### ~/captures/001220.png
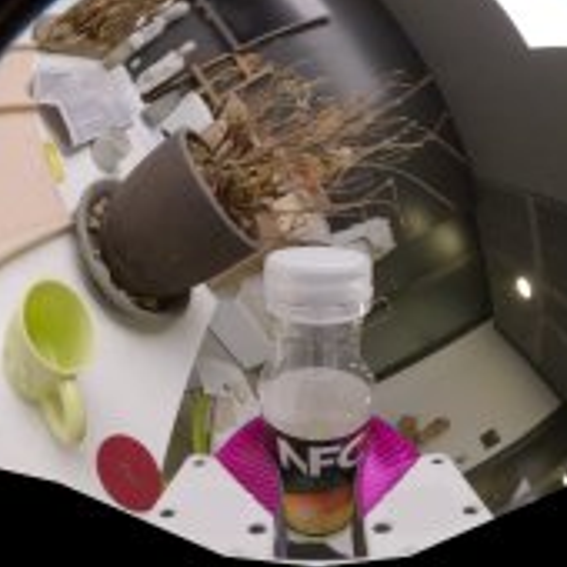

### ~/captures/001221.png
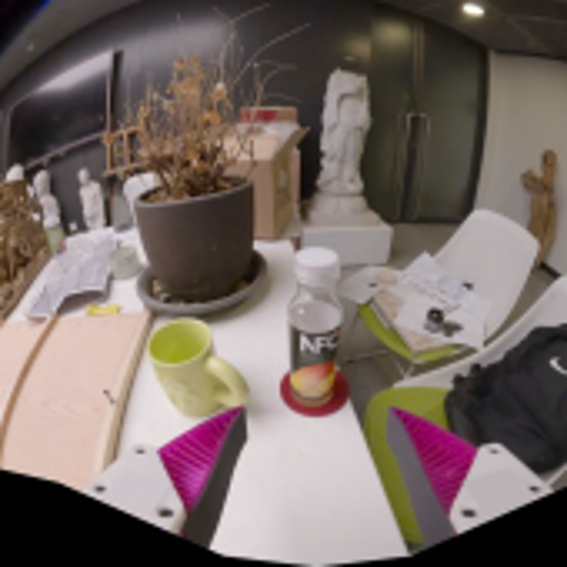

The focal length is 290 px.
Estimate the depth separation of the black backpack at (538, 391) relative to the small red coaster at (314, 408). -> 67 millimeters
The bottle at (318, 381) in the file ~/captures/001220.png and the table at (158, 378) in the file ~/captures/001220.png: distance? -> 358 millimeters
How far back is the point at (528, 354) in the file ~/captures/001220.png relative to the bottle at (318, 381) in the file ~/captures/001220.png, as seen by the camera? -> 2504 millimeters
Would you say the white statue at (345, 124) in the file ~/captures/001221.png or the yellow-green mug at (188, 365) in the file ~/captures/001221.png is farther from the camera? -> The white statue
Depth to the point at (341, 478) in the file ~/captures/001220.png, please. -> 96 millimeters
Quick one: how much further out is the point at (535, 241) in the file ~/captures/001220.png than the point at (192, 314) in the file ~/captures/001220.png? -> 1198 millimeters
